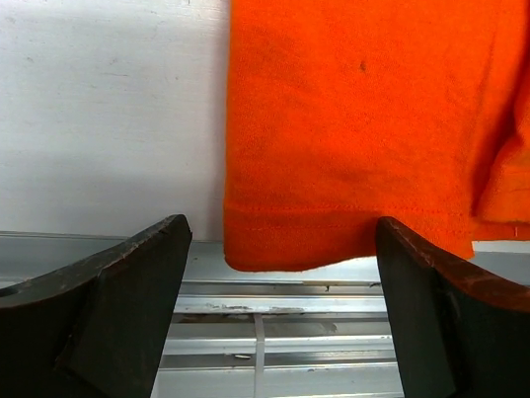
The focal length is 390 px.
To be level with the orange cloth near (390,56), the gripper must still advance 0.04 m.
The lateral shift required before the jaws line up with the orange cloth near (390,56) is 0.04 m to the right.
